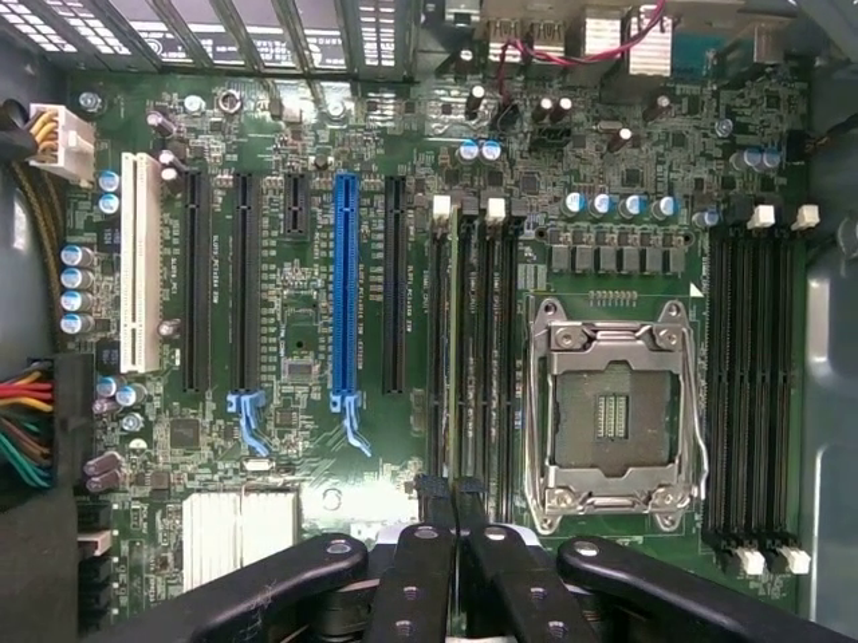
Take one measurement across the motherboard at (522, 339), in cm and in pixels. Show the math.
True span ~ 32.0 cm
Endpoints: (70, 346), (802, 335)
Span in the image = sqrt((802 - 70)**2 + (346 - 335)**2) = 732 px
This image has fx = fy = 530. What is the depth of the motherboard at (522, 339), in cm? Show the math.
Distance from the camera = focal length * true span / span in the image = 530 * 32.0 / 732 = 23.2 cm
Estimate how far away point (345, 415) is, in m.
0.224
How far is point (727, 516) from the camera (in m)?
0.234
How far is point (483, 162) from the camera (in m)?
0.226
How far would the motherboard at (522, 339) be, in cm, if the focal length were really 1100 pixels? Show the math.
Distance from the camera = focal length * true span / span in the image = 1100 * 32.0 / 732 = 48.1 cm
